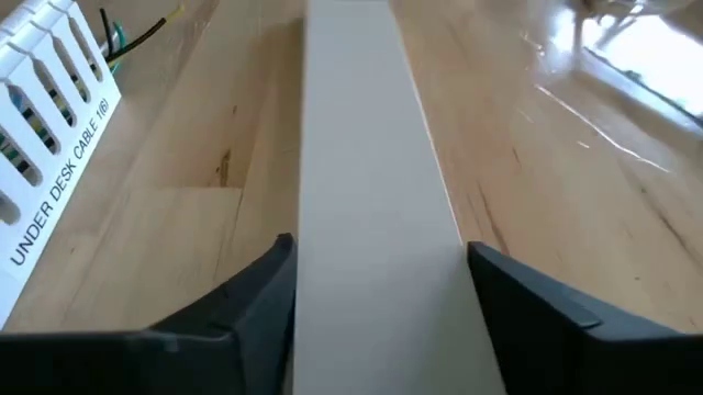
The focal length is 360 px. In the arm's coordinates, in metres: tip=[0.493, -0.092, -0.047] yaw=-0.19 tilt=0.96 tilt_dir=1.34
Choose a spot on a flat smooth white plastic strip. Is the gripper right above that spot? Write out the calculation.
Flat smooth white plastic strip: pixel (368, 187)
Where the gripper would land: (386, 258)
Error right in the picture ≈ -0.006 m
Error up in the picture ≈ 0.023 m
Picture right, in the arm's axes = (cos(yaw), sin(yaw)) = (cos(-0.19), sin(-0.19)) = (0.982, -0.189)
Picture up, in the arm's axes = (-sin(yaw), cos(yaw)) = (0.189, 0.982)
Move = error right * picture right + error up * picture up = -0.006 * (0.982, -0.189) + 0.023 * (0.189, 0.982) = (-0.002, 0.024) m
Target = tip + move = (0.493, -0.092) + (-0.002, 0.024) = (0.491, -0.068) m
Distance to move = sqrt((-0.002)^2 + 0.024^2) = 0.024 m
Lined up (within 0.02 m)? 0.024 >= 0.02, so no
